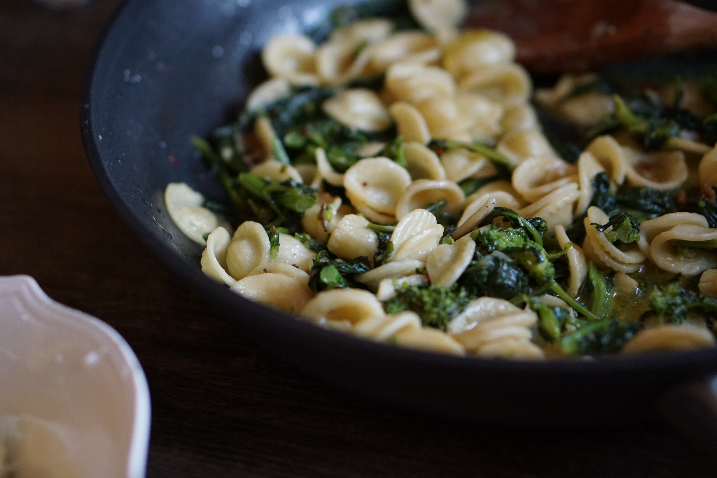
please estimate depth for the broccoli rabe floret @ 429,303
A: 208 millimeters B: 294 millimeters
A
